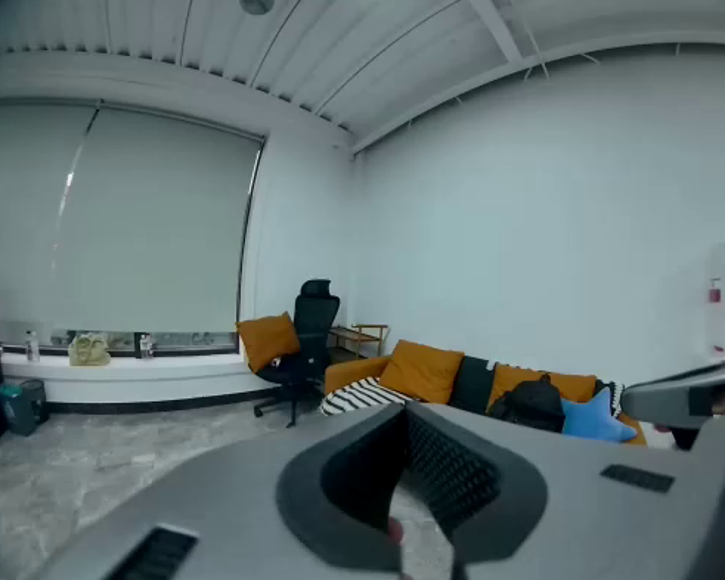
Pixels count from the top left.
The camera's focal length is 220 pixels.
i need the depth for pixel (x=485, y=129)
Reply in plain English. The photo places pixel (x=485, y=129) at a depth of 1.27 metres.
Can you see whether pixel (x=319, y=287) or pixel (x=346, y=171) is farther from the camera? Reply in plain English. Between pixel (x=319, y=287) and pixel (x=346, y=171), the object deeper in the scene is pixel (x=346, y=171).
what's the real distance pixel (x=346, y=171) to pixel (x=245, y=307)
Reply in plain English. The straight-line distance between pixel (x=346, y=171) and pixel (x=245, y=307) is 1.78 metres.
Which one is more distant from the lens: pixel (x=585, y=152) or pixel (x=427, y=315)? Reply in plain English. For pixel (x=585, y=152) versus pixel (x=427, y=315), the deeper object is pixel (x=427, y=315).
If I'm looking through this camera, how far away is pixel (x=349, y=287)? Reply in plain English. The camera sees pixel (x=349, y=287) at a depth of 2.40 metres.
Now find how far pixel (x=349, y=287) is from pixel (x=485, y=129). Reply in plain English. A straight line from pixel (x=485, y=129) to pixel (x=349, y=287) would be 1.90 metres long.
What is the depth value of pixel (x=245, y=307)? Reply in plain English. Pixel (x=245, y=307) has a depth from the camera of 1.88 metres.
